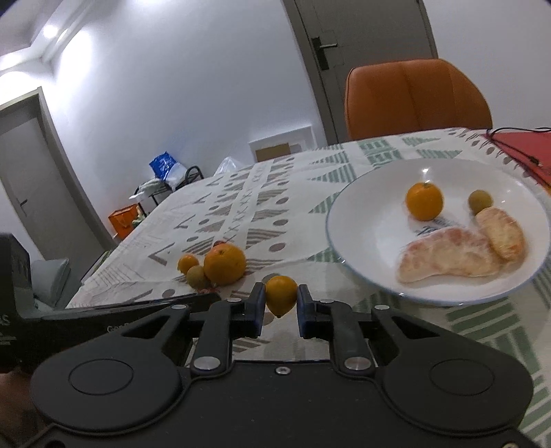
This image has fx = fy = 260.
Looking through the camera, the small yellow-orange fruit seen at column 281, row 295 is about 123 mm away.
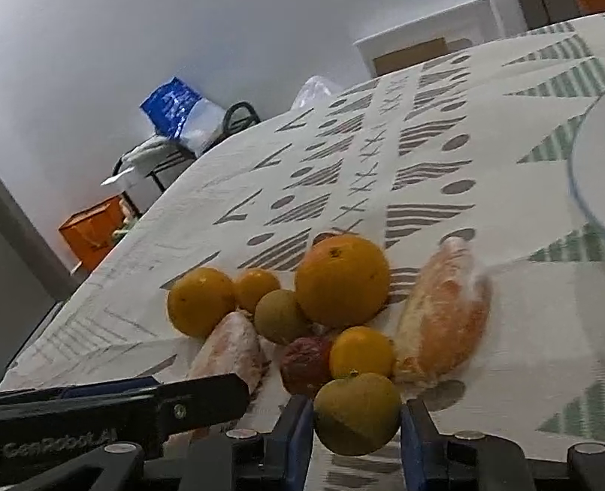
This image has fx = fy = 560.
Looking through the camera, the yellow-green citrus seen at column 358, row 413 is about 125 mm away.
